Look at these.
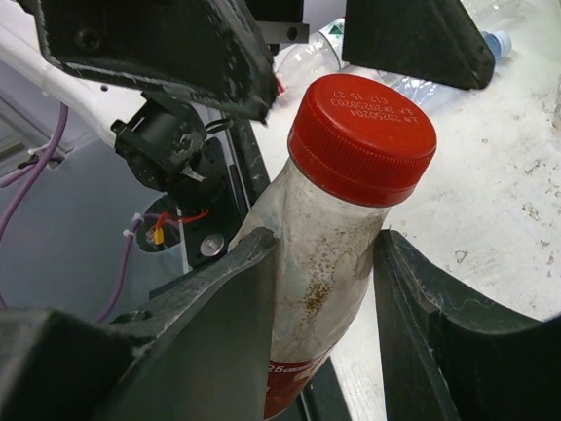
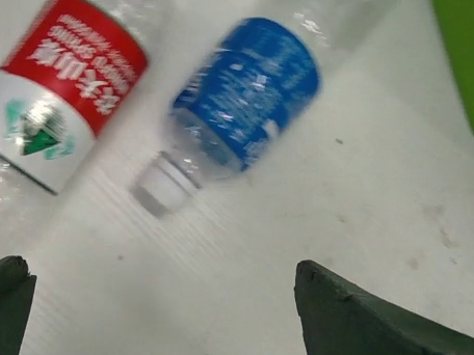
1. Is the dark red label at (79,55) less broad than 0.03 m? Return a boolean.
false
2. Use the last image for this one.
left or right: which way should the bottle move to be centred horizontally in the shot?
right
